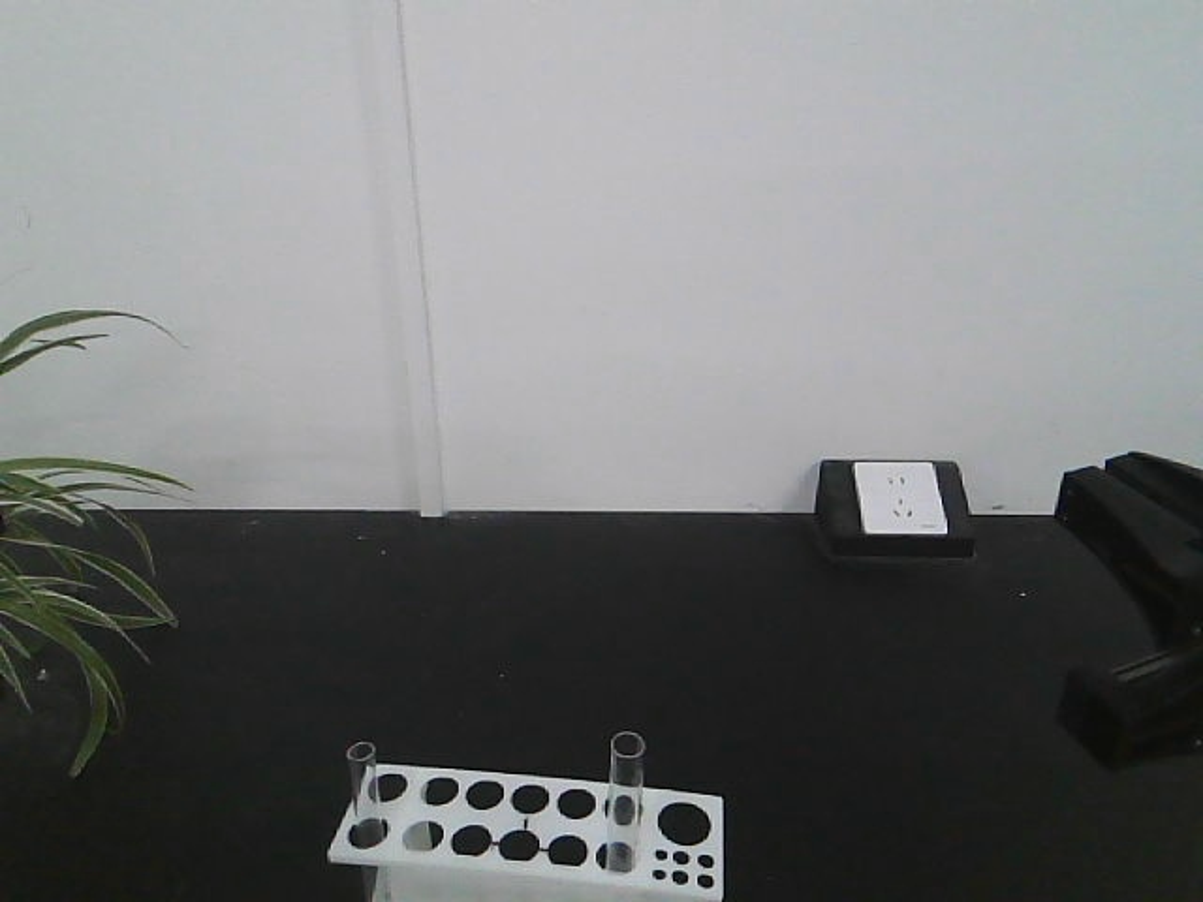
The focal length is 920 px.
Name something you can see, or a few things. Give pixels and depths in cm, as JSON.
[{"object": "green leafy plant", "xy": [55, 575], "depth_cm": 67.9}]
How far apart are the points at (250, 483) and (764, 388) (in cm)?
58.7
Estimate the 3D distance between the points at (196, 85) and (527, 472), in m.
0.504
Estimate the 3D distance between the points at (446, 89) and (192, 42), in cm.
23.7
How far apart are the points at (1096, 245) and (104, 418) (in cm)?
106.2
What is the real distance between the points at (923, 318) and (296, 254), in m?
0.648
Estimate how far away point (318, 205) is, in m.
0.918
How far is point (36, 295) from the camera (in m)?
0.955
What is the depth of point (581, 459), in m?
1.033
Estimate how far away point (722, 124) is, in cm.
87.7
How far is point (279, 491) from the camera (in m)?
1.058
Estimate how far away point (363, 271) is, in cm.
94.3
